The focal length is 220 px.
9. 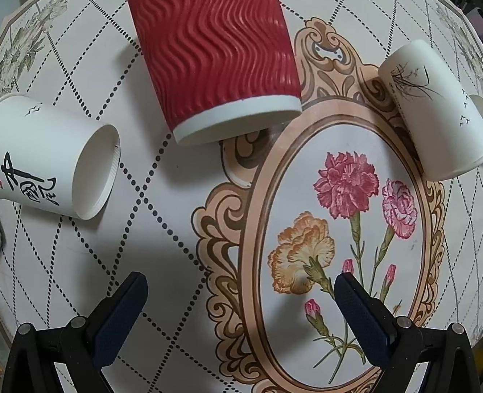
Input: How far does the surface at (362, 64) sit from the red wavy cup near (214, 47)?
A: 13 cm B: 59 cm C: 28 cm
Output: A
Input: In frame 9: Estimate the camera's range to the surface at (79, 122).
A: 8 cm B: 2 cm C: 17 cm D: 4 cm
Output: A
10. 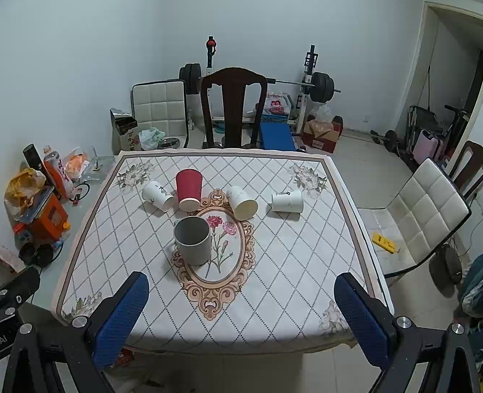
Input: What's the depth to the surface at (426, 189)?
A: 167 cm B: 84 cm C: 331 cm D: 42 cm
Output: B
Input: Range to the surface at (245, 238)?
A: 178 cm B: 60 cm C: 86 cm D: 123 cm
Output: B
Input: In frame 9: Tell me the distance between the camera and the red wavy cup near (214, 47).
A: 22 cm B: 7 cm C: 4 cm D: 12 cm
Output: B
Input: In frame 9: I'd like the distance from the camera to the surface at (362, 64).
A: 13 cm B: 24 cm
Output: A
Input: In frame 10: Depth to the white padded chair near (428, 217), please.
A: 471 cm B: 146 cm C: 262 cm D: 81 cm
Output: D
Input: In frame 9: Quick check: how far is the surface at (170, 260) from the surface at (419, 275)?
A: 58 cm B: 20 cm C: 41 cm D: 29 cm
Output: B
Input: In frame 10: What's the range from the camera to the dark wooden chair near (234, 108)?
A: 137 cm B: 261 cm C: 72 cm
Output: A
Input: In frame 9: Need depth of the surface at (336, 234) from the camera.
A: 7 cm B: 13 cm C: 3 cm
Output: B
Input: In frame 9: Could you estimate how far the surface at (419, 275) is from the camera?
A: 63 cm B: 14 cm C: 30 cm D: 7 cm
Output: B
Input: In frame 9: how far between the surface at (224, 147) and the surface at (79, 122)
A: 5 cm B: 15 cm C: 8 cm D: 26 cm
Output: C
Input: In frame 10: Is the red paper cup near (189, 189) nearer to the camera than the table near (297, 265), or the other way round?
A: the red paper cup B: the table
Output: B
